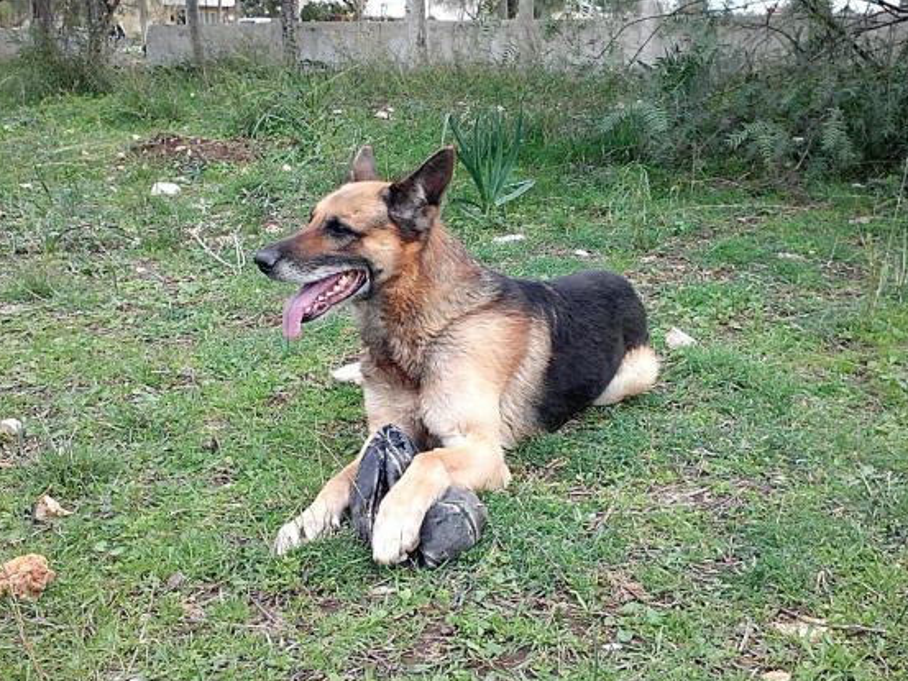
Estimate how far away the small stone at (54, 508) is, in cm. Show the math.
Edges: (33, 511), (71, 511)
Physical size ~ 13.0 cm
Size in pixels = 71 - 33 = 38 px
Focal length ~ 920 px
Distance = focal length * physical size / size in pixels = 920 * 13.0 / 38 = 314.7 cm
